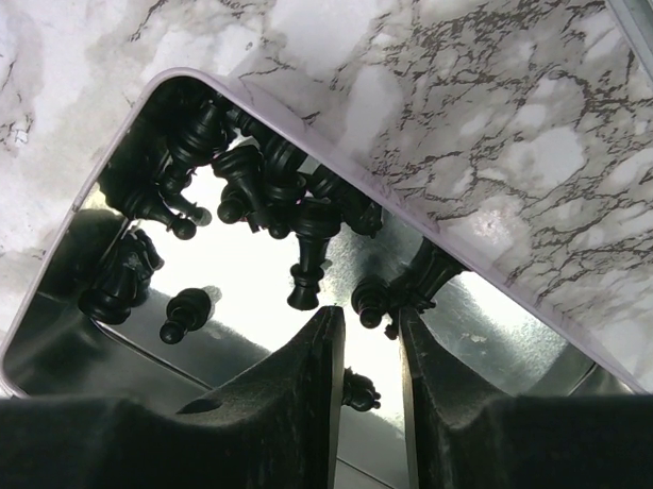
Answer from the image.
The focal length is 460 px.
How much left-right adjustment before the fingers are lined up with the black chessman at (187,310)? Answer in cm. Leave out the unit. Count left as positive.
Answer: +7.0
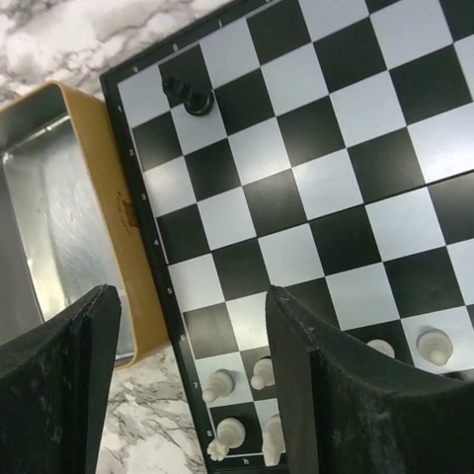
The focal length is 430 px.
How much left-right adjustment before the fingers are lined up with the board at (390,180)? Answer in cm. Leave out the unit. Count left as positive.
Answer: -10.3
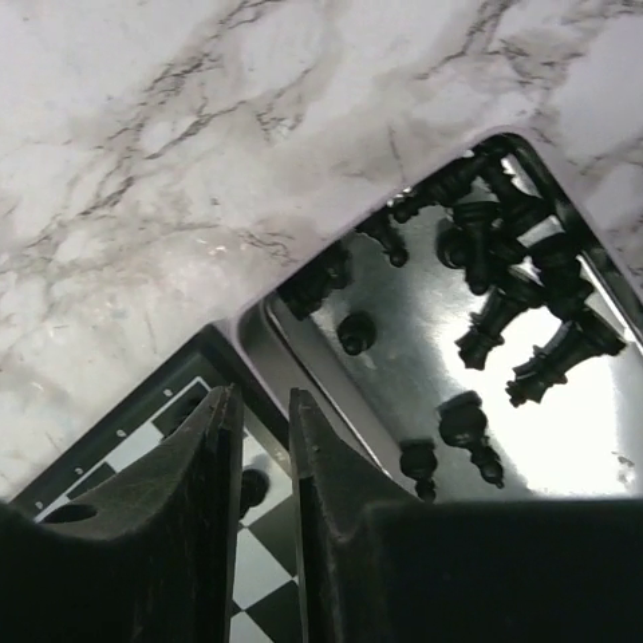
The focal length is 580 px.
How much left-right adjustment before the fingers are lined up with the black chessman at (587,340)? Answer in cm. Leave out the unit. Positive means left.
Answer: -11.4
